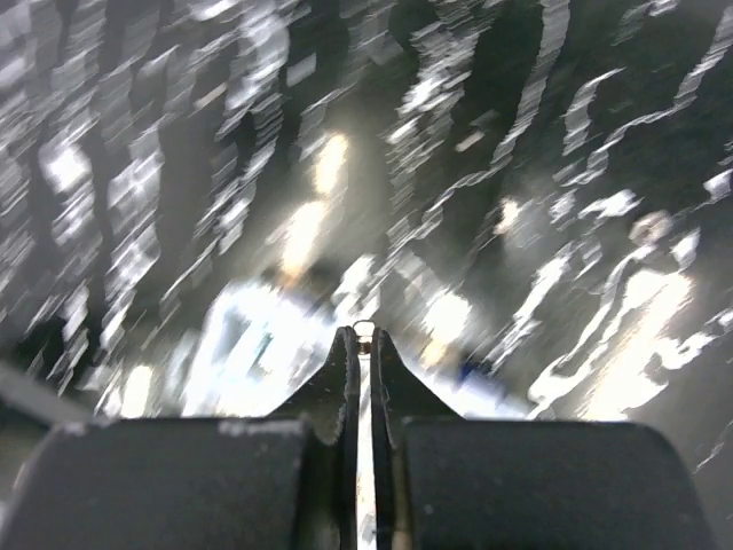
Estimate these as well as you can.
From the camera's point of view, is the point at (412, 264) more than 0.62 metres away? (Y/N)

N

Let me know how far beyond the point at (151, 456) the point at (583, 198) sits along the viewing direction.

around 0.205 metres

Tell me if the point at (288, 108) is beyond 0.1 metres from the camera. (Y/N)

Y

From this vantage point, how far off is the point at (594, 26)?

around 0.217 metres

